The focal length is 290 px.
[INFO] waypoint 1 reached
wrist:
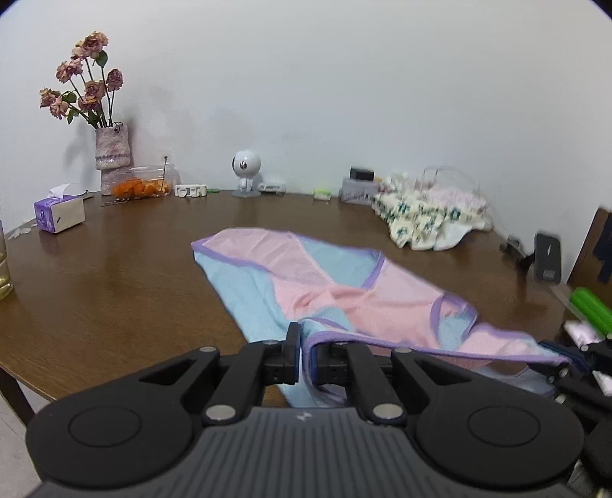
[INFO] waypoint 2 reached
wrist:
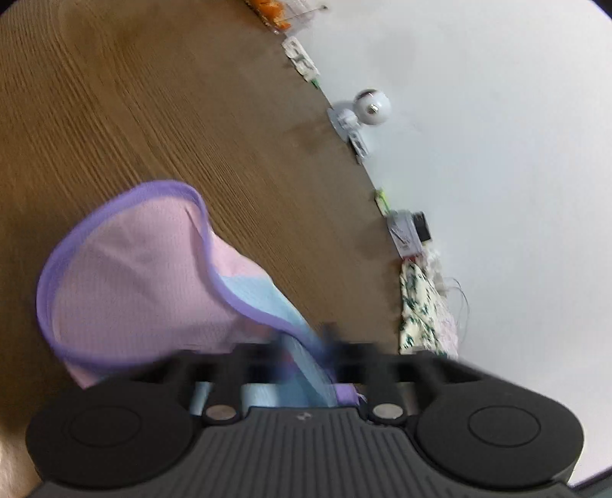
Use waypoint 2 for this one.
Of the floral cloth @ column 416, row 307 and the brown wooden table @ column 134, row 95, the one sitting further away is the floral cloth.
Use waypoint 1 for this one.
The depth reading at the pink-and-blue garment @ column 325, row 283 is 365 mm.
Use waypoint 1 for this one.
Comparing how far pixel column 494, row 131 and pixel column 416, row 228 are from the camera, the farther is pixel column 494, row 131.
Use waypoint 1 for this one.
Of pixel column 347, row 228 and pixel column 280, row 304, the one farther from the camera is pixel column 347, row 228.
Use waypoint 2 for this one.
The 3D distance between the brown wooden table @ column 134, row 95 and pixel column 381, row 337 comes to 440 mm.
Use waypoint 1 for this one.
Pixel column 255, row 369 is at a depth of 81 mm.
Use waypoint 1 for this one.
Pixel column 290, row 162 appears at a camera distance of 846 mm.
